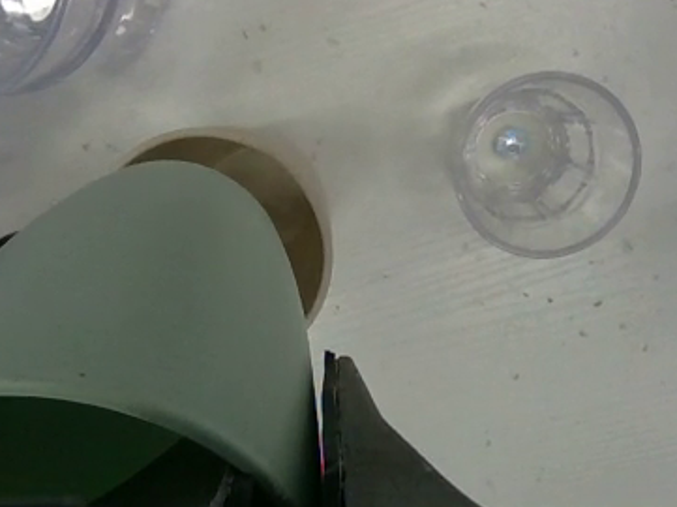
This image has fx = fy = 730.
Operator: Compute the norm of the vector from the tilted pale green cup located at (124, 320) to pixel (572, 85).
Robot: 26.4 cm or so.
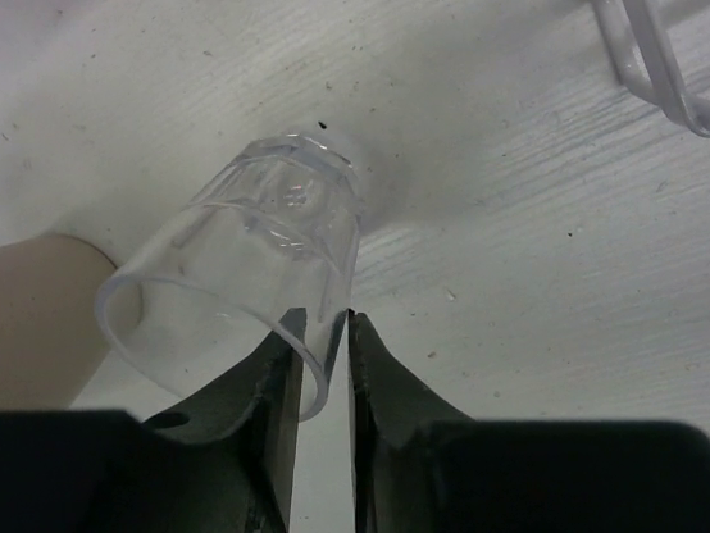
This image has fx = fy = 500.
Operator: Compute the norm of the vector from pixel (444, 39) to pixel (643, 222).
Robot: 8.9 cm or so.
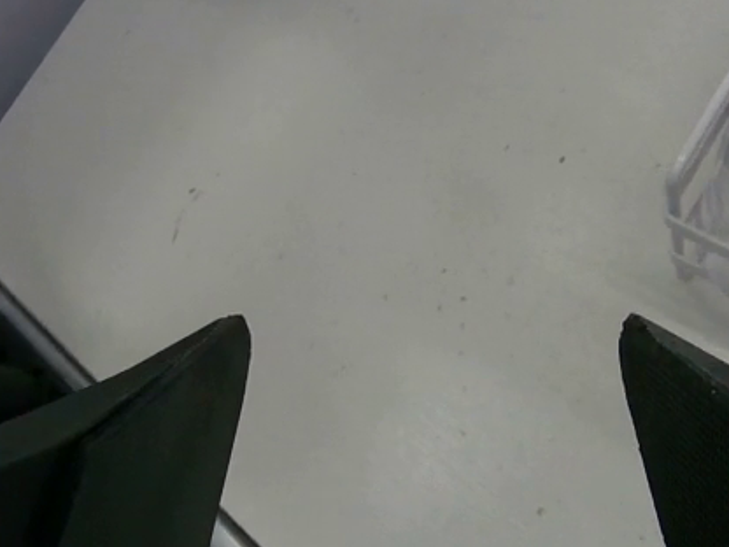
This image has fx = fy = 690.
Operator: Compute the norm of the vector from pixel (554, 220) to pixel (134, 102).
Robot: 37.3 cm or so.
